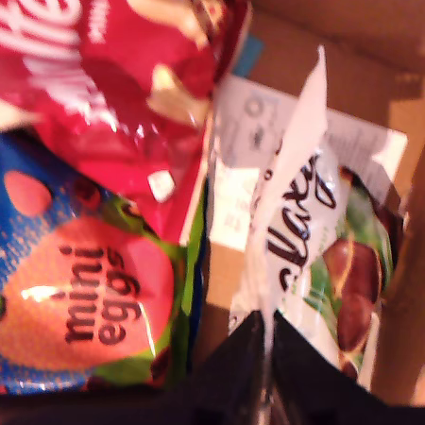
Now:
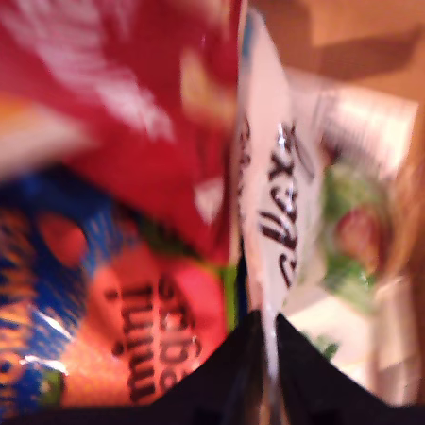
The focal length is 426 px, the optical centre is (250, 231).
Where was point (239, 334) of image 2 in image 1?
on the gripper
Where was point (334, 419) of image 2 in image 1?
on the gripper
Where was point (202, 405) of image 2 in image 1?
on the gripper
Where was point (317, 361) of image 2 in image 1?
on the gripper
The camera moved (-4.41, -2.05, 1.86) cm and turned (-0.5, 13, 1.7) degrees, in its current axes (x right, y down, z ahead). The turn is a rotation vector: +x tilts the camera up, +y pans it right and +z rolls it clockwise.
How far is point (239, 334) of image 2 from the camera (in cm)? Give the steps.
Same point in image 1: it moves with the camera, so can't triangulate
Estimated depth ~ 11.3 cm
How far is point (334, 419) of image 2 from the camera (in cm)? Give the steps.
Same point in image 1: it moves with the camera, so can't triangulate
Estimated depth ~ 6.2 cm
